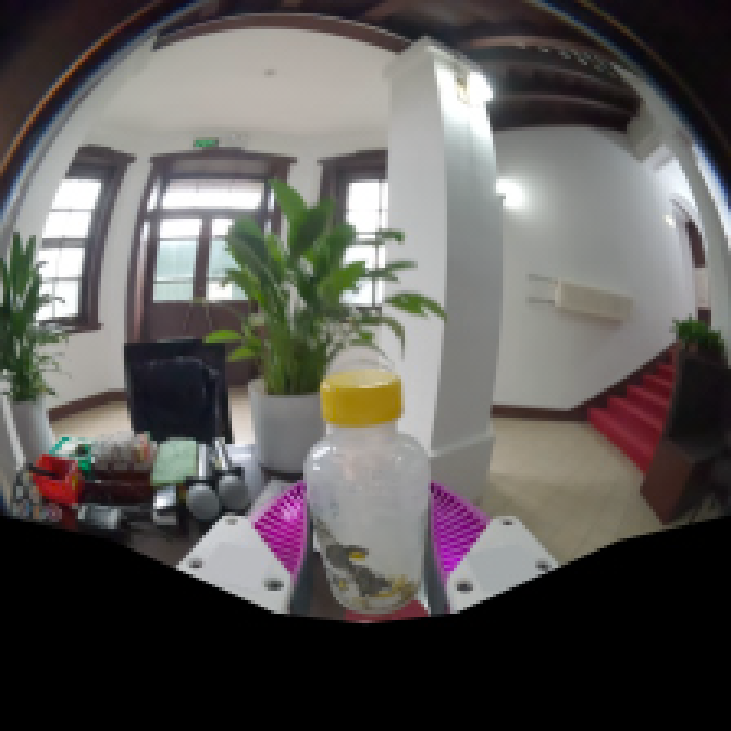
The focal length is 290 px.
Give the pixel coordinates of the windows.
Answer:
[174,252]

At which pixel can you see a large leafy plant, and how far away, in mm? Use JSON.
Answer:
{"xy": [311, 288], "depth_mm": 521}

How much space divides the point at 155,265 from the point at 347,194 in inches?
103.70

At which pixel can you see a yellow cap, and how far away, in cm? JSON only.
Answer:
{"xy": [363, 399], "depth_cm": 10.0}

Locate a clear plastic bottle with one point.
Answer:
(367, 497)

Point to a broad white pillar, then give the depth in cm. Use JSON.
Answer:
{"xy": [445, 279], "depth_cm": 104.9}

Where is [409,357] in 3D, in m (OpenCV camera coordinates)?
(0.191, -0.033, 1.266)

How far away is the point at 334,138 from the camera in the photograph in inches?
111.31

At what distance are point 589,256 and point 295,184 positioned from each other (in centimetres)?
357.8

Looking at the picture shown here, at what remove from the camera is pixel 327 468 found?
0.10m

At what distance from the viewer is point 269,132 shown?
251.7 centimetres

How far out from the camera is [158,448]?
0.43 meters

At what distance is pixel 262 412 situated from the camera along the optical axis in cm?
47.7

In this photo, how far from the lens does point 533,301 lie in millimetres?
2564

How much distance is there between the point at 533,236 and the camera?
2453mm

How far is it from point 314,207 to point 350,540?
43.2 centimetres

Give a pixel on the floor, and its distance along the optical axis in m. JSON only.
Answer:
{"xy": [540, 458], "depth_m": 1.840}

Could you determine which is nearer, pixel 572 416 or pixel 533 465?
pixel 533 465

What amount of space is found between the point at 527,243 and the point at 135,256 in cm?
438.9

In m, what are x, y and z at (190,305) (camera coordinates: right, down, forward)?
(-2.197, -0.743, 3.025)

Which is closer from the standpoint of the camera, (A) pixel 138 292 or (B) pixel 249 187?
(A) pixel 138 292

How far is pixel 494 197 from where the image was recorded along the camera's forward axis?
112.0 centimetres

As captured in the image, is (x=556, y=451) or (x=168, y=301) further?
(x=168, y=301)
